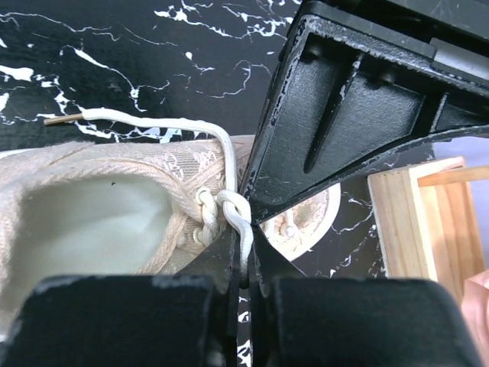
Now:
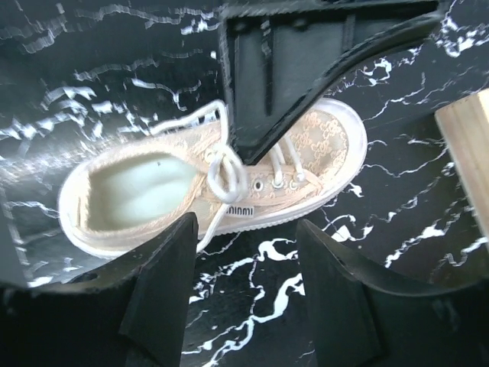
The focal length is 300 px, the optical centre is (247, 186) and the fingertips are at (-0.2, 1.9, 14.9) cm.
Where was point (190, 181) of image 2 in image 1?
[165, 221]
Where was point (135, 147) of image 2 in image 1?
[108, 161]
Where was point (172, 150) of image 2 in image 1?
[163, 178]
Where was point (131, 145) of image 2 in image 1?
[94, 154]
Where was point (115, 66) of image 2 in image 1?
[51, 20]
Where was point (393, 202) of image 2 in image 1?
[334, 259]
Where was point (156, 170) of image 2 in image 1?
[112, 195]
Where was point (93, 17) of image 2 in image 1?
out of view
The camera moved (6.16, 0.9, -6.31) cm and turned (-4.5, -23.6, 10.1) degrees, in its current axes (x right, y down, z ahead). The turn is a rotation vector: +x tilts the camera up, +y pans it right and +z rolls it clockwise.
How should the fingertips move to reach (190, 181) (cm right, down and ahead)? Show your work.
In image 1: (165, 221)
Lens distortion: small
Corrected for the turn = (165, 221) rotated by (4.5, 23.6, -10.1) degrees = (296, 199)
Shift in x = 296 - 190 = 106 px
Pixels from centre = 296 - 247 = 49 px
Depth = (focal length * move right - pixels from centre * move ahead) / shift = (300 * 6.16 - 49 * (-6.31)) / 106 = (1848 - (-309.19)) / 106 = 2157.19 / 106 = 20.4 cm
Right of the camera = (x - centre x) * depth / focal length = (190 - 247) * 20.4 / 300 = -3.9 cm
Down from the camera = (y - centre y) * depth / focal length = (181 - 186) * 20.4 / 300 = -0.3 cm
From the fingertips = (right, down, depth) - fingertips = (-3.9, -0.3, 20.4) - (-0.2, 1.9, 14.9) = (-3.7, -2.2, 5.5) cm
Between the fingers? no
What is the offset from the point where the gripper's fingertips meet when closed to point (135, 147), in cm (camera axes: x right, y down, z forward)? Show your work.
In image 1: (108, 161)
Lens distortion: small
Corrected for the turn = (108, 161) rotated by (4.5, 23.6, -10.1) degrees = (235, 153)
Shift in x = 235 - 135 = 100 px
Pixels from centre = 235 - 247 = -12 px
Depth = (focal length * move right - pixels from centre * move ahead) / shift = (300 * 6.16 - (-12) * (-6.31)) / 100 = (1848 - 75.72) / 100 = 1772.28 / 100 = 17.7 cm
Right of the camera = (x - centre x) * depth / focal length = (135 - 247) * 17.7 / 300 = -6.6 cm
Down from the camera = (y - centre y) * depth / focal length = (147 - 186) * 17.7 / 300 = -2.3 cm
From the fingertips = (right, down, depth) - fingertips = (-6.6, -2.3, 17.7) - (-0.2, 1.9, 14.9) = (-6.4, -4.2, 2.8) cm
Between the fingers? no
